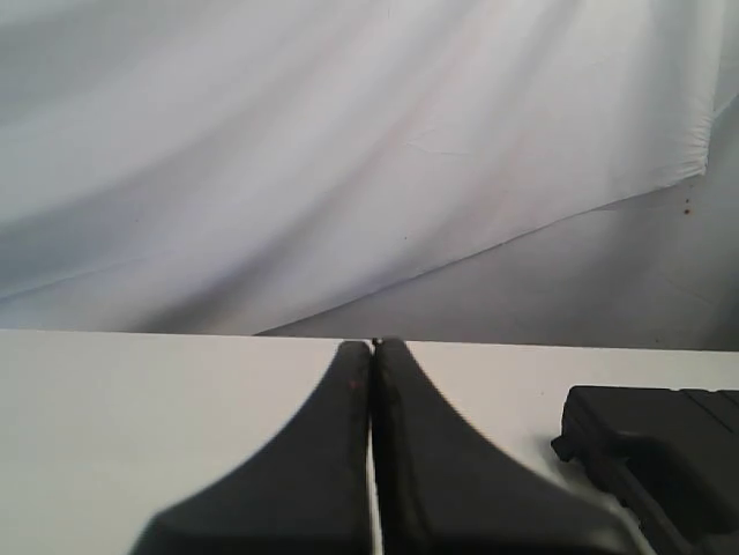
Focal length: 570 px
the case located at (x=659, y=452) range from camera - 17.9 inches.
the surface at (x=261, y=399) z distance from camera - 23.5 inches.
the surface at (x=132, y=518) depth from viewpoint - 16.9 inches.
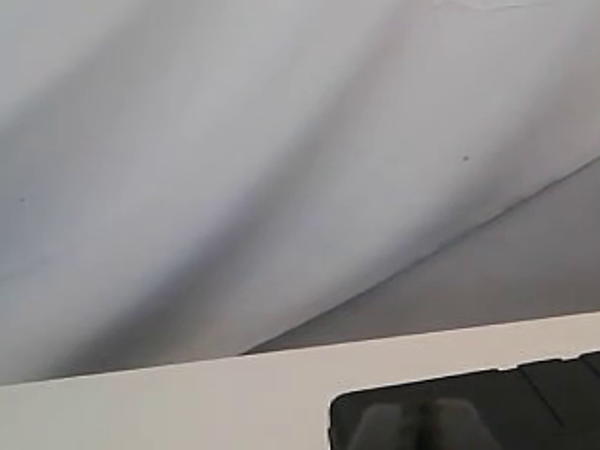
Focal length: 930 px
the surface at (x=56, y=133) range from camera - 31.7 inches.
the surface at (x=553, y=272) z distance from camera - 36.4 inches.
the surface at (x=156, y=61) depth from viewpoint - 31.1 inches.
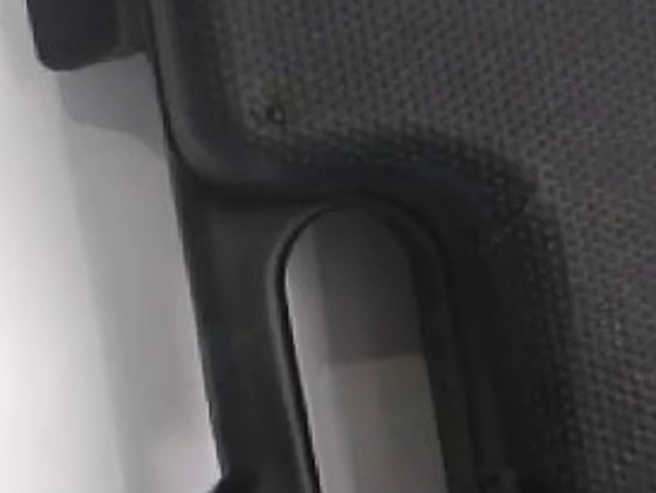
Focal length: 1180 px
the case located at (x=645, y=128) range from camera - 7.0 inches.
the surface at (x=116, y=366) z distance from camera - 9.0 inches.
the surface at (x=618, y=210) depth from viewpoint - 6.9 inches.
